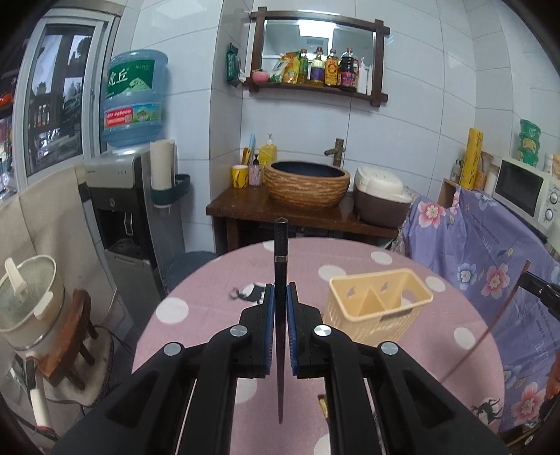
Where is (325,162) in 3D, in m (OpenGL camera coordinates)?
(0.251, 0.401, -1.133)

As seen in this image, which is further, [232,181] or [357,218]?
[232,181]

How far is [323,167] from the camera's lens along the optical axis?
1.048 meters

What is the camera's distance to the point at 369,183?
71.3 cm

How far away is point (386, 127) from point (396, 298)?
1.057 m

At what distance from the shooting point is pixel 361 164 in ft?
3.637

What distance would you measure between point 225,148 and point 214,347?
1022 mm

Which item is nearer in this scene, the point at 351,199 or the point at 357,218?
the point at 357,218

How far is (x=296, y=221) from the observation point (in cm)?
80.6

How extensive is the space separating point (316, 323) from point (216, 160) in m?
0.913

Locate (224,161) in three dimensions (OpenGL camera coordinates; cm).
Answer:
(-26.5, 35.1, -95.8)

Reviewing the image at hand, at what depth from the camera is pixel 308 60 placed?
2.668 ft

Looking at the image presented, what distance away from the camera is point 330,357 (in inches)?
2.54

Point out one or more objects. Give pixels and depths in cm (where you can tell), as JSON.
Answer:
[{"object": "wooden counter", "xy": [252, 207], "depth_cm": 85.2}, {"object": "pot", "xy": [32, 308]}, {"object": "rice cooker", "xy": [380, 196], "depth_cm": 69.9}, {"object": "pink dotted table", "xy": [210, 280], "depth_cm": 46.1}, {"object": "black chopstick", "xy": [281, 245], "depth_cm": 10.7}, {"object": "cream utensil holder", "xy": [378, 301], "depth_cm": 26.3}]

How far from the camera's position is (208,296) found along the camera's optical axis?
1.367ft

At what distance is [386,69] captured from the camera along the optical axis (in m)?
0.810

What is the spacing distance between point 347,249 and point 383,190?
268 millimetres

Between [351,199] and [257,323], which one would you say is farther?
[351,199]
